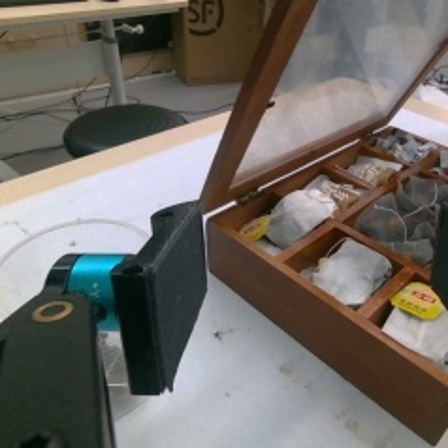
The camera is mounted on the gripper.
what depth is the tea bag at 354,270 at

Approximately 259 mm.

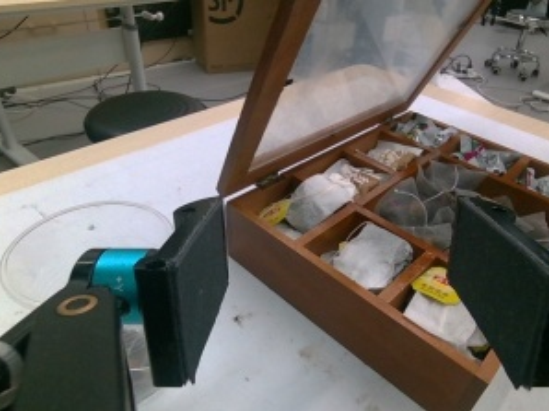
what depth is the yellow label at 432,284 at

Approximately 233 mm.

